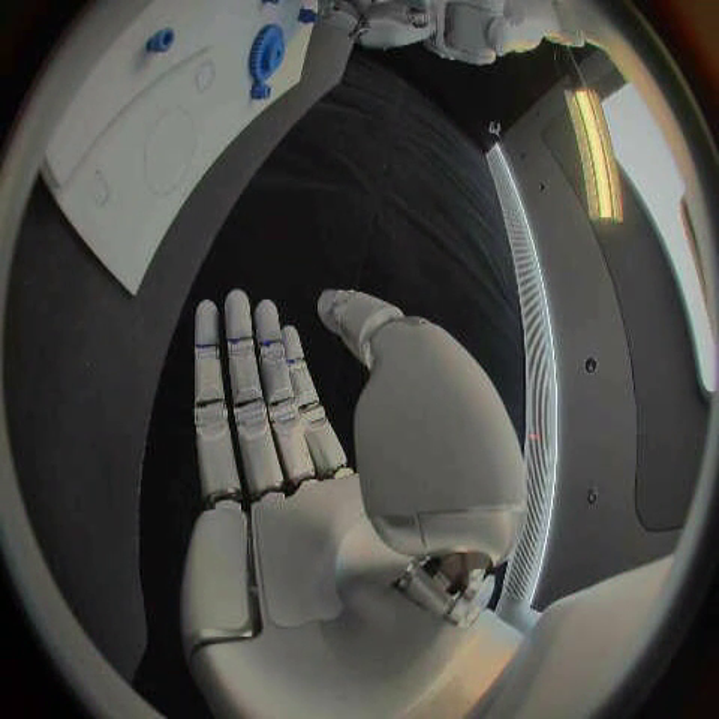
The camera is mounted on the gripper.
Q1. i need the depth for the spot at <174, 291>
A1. 7.2 in

